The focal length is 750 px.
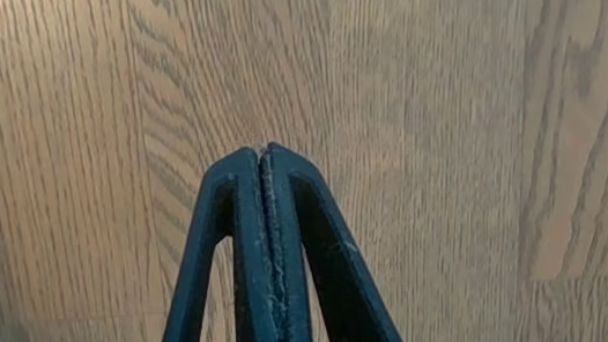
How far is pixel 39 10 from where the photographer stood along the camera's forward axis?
1.521 feet

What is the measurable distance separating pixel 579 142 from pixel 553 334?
139mm

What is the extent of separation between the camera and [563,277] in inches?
21.44

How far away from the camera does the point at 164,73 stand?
0.482 m

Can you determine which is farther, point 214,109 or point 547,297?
point 547,297

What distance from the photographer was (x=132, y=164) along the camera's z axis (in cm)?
49.4

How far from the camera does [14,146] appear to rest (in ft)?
1.582

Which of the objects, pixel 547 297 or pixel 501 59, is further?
pixel 547 297

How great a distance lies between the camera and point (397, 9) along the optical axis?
488 millimetres

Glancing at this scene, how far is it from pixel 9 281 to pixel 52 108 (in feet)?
0.428

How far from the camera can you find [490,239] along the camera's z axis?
20.92 inches

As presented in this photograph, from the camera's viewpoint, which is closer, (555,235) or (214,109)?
(214,109)

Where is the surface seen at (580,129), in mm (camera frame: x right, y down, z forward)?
(178, -26, 521)

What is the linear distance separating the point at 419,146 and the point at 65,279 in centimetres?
26.1

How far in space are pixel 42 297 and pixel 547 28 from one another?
1.261 feet

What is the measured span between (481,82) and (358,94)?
79 mm

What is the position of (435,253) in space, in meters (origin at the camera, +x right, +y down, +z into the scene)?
(0.087, 0.058, 0.529)

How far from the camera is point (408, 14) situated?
1.605ft

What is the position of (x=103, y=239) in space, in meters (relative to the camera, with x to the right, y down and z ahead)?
(-0.141, 0.048, 0.504)

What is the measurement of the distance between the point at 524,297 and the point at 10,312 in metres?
0.365

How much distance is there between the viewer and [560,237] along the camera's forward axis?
537 mm
